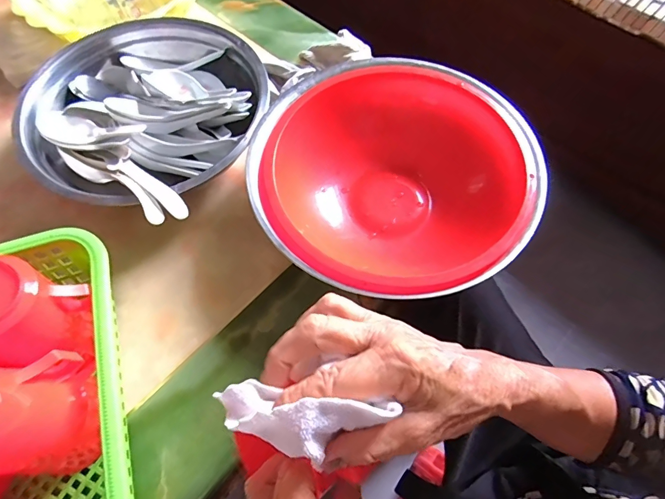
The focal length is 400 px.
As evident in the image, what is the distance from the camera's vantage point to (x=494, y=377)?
0.756 feet

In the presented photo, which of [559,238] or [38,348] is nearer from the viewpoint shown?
[38,348]

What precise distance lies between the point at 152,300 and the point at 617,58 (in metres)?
0.831

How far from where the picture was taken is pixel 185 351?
0.387 m

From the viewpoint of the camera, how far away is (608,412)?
0.269 meters

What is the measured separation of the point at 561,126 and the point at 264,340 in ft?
2.684

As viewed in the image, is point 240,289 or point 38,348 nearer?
point 38,348

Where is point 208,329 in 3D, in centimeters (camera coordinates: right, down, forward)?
(-12.0, 7.8, 39.7)

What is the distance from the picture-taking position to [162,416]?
36.3 cm

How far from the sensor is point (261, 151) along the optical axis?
0.398 metres

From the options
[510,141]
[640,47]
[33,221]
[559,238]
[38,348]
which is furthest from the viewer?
[559,238]

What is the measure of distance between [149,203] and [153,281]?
0.295 feet

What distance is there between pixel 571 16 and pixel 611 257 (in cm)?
53.7

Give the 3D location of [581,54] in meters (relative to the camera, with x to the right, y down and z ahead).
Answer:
(0.465, -0.364, 0.742)

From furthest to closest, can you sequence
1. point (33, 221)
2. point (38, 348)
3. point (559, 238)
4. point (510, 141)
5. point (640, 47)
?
1. point (559, 238)
2. point (640, 47)
3. point (33, 221)
4. point (510, 141)
5. point (38, 348)

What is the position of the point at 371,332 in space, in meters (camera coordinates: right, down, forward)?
(0.022, 0.047, 0.230)

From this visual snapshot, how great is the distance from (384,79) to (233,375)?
13.47 inches

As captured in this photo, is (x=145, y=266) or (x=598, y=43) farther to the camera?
(x=598, y=43)

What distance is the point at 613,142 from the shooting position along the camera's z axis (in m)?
0.814

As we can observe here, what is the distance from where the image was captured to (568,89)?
0.802m

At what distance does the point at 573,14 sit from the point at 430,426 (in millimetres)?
813

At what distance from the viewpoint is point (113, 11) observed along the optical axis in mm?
567

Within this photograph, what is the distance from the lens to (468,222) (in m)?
0.416
